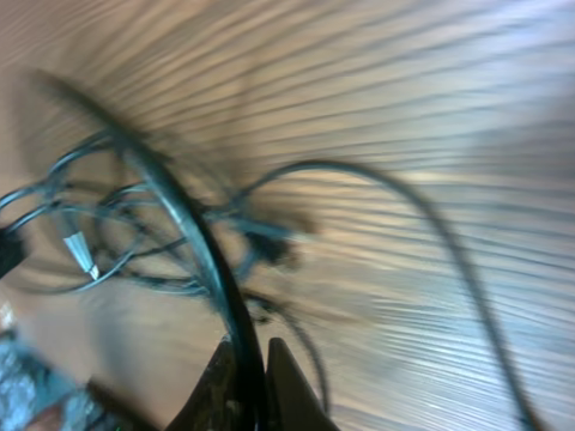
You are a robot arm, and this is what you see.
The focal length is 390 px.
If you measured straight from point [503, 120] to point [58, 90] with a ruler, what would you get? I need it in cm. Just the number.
37.6
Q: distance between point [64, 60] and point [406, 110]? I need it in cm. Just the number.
31.2
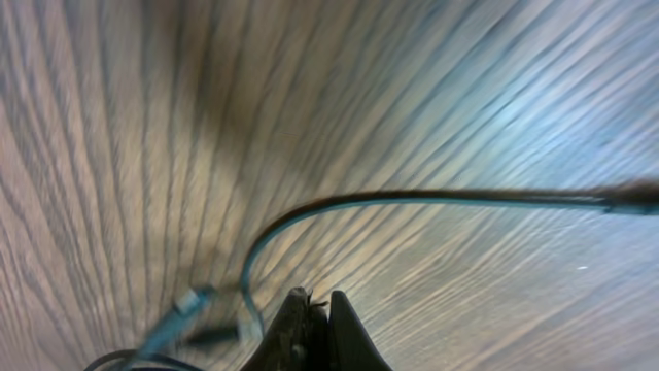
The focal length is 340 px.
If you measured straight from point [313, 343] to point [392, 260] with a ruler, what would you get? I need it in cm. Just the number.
10.3
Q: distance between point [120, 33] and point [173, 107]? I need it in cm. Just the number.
2.6
